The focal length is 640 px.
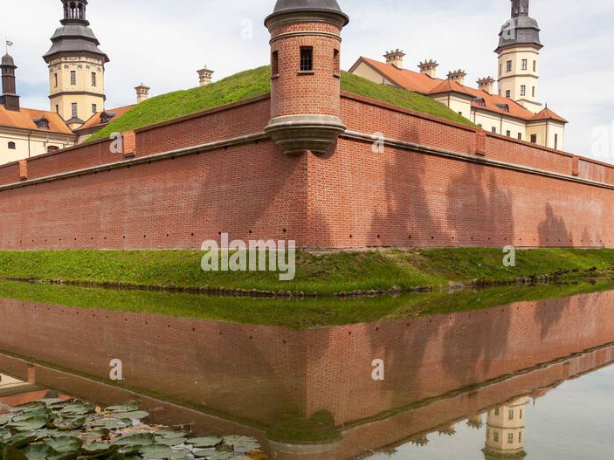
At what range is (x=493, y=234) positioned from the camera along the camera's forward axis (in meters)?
25.6

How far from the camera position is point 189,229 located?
2016 centimetres

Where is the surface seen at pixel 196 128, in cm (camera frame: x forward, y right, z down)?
(2045, -352, -317)

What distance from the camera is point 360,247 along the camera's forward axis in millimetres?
18546

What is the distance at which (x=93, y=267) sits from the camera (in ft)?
73.5

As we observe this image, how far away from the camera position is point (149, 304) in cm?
1420

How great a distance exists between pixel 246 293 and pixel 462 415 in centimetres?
1088

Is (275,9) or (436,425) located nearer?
(436,425)

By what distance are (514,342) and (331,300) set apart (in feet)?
19.3

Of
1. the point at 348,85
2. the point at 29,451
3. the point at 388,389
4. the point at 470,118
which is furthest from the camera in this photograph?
the point at 470,118

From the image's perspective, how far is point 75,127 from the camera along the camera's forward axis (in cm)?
6096

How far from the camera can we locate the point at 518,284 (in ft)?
68.8

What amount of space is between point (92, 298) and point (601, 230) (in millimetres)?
27459

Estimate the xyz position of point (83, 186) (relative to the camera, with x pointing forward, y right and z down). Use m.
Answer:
(25.05, -8.86, -1.74)

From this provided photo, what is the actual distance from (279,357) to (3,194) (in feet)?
88.8

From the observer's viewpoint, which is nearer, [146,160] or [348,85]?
[146,160]

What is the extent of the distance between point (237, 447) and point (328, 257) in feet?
41.6

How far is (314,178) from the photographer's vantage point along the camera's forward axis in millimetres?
17440

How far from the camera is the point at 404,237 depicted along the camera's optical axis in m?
20.6

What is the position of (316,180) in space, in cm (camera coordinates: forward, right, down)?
(1749, 23, -130)

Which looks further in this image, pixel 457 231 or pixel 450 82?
pixel 450 82

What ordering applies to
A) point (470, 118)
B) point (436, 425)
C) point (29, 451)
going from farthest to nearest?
point (470, 118)
point (436, 425)
point (29, 451)

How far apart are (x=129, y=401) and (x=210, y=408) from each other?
0.79m
